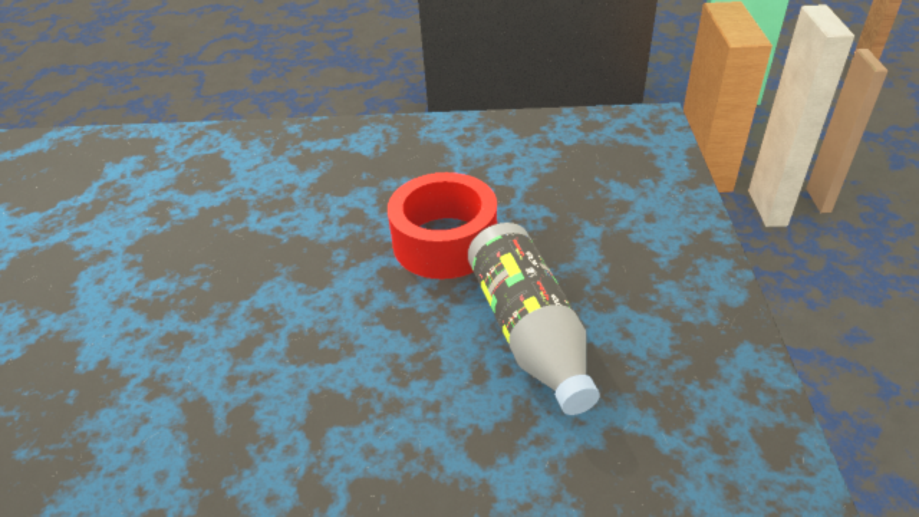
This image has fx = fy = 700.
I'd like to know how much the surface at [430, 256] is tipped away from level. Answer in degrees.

90°

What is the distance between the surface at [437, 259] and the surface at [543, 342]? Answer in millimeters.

155 mm

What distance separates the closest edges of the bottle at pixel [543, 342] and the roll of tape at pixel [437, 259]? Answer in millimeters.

7 mm

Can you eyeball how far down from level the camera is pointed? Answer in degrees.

43°

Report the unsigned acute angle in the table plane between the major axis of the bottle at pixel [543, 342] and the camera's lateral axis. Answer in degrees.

73°

